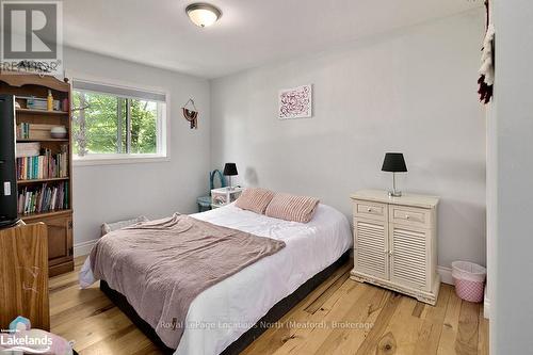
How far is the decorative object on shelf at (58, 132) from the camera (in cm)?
293.6
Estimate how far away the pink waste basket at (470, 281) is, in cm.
230.3
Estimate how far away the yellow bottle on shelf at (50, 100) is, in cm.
287.6
